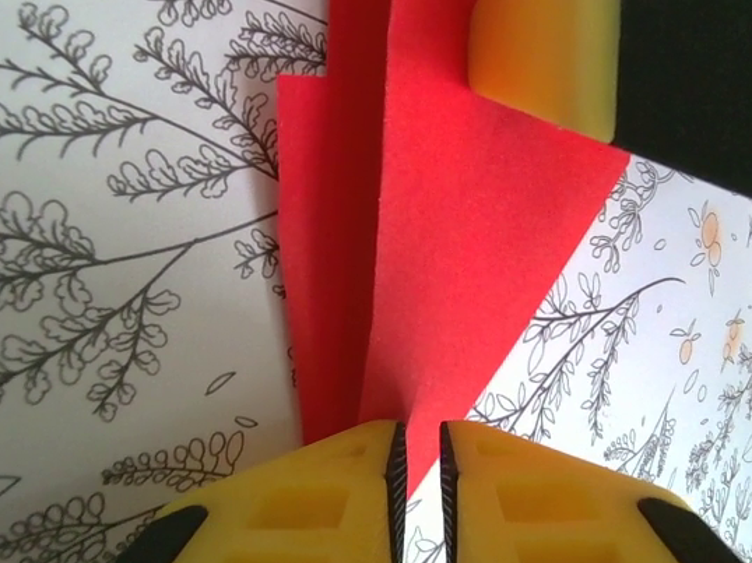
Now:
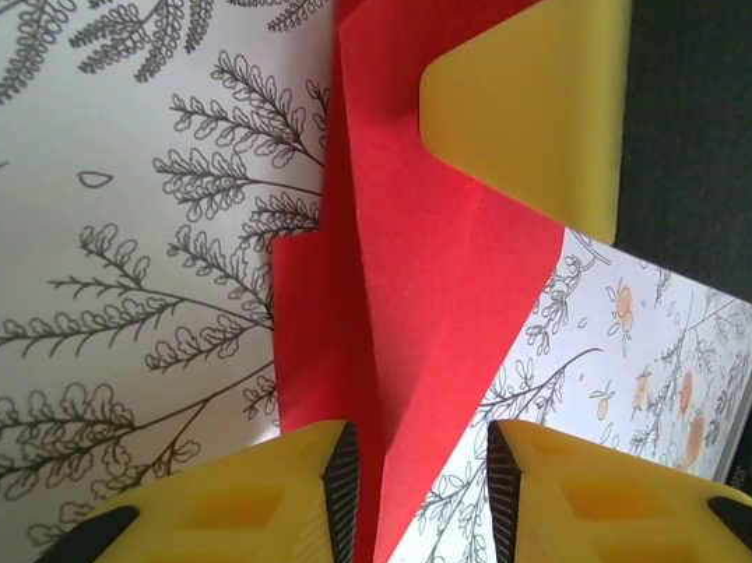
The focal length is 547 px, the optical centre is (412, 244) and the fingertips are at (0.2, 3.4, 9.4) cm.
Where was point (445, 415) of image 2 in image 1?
[487, 324]
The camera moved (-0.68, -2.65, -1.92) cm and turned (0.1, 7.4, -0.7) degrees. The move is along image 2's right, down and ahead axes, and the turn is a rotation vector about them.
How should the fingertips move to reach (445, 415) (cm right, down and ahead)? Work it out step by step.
Match in image 1: (487, 324)
Lens distortion: small
Corrected for the turn = (487, 324) rotated by (-0.1, -7.4, 0.7) degrees = (415, 325)
Shift in y = 325 − 415 = -90 px
Pixels from centre = 325 − 244 = 81 px
Depth = (focal length × move down − pixels from centre × move ahead) ÷ shift = (547 × (-2.65) − 81 × (-1.92)) ÷ (-90) = (-1449.55 − (-155.52)) ÷ (-90) = -1294.03 ÷ (-90) = 14.4 cm
Right of the camera = (x − centre x) × depth ÷ focal length = (445 − 412) × 14.4 ÷ 547 = 0.9 cm
Down from the camera = (y − centre y) × depth ÷ focal length = (415 − 244) × 14.4 ÷ 547 = 4.5 cm
Offset = (right, down, depth) − fingertips = (0.9, 4.5, 14.4) − (0.2, 3.4, 9.4) = (0.7, 1.1, 5.0) cm
Between the fingers? no
